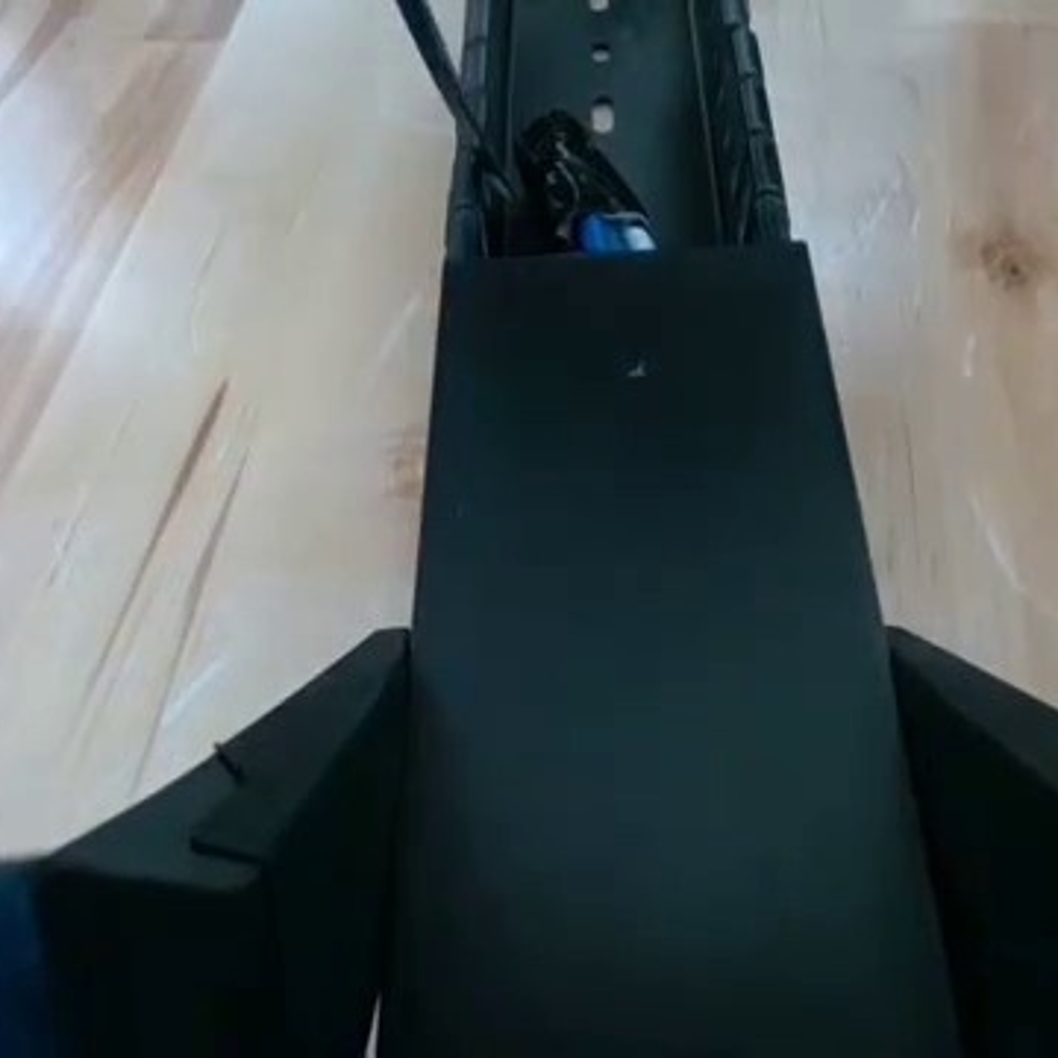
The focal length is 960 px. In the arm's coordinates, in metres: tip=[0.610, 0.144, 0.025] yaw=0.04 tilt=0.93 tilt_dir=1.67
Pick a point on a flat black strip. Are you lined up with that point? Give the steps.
Flat black strip: pixel (639, 589)
Spot straight below the gripper: (652, 692)
Error right in the image ≈ -0.001 m
Error up in the image ≈ 0.007 m
Image right, in the arm's axes = (cos(yaw), sin(yaw)) = (cos(0.04), sin(0.04)) = (0.999, 0.040)
Image up, in the arm's axes = (-sin(yaw), cos(yaw)) = (-0.040, 0.999)
Move = error right × image right + error up × image up = -0.001 × (0.999, 0.040) + 0.007 × (-0.040, 0.999) = (-0.001, 0.007) m
Goal = tip + move = (0.610, 0.144) + (-0.001, 0.007) = (0.609, 0.151) m
Distance to move = √((-0.001)² + 0.007²) = 0.007 m
Lined up (within 0.02 m)? 0.007 < 0.02, so yes
